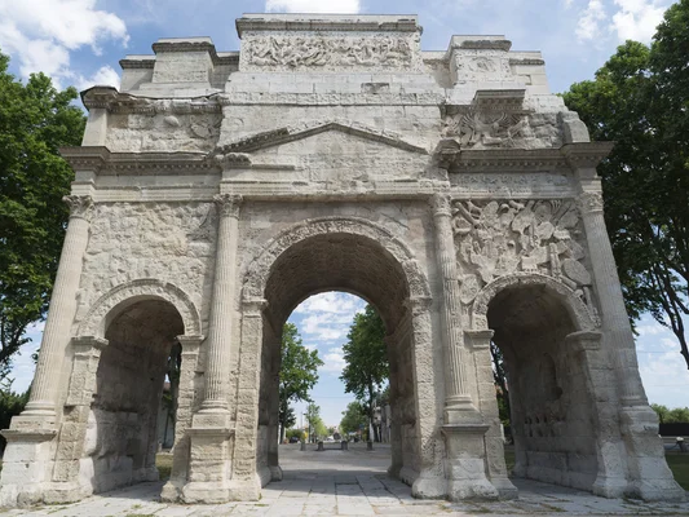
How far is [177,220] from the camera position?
11.2 m

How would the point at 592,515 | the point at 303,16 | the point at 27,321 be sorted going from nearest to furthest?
the point at 592,515 < the point at 303,16 < the point at 27,321

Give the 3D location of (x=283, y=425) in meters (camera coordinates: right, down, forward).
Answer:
(-6.25, 17.18, 48.24)

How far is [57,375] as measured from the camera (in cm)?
962

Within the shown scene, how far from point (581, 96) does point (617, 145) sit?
99.2 inches

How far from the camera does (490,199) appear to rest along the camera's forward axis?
11.5 metres

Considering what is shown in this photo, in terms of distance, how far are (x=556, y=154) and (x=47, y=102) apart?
1698cm

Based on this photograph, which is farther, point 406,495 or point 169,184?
point 169,184

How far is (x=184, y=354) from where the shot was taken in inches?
393

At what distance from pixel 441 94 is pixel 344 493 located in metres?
9.91

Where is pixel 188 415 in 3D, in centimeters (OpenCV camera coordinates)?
(-319, 319, 951)

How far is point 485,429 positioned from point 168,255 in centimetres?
778

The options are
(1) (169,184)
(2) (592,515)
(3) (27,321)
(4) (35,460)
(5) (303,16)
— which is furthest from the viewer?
(3) (27,321)

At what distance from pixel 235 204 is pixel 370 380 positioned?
32.8 meters

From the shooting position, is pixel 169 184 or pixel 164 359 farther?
pixel 164 359

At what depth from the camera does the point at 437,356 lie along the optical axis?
10113 millimetres

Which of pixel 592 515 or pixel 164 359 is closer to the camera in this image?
pixel 592 515

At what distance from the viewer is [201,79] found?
42.7 feet

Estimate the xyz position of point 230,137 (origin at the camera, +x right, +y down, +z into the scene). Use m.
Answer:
(-2.86, -3.03, 11.76)

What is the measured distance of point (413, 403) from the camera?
1113cm

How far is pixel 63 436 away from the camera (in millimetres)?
9292

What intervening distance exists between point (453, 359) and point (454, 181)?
4.43 meters

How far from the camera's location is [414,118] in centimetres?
1220
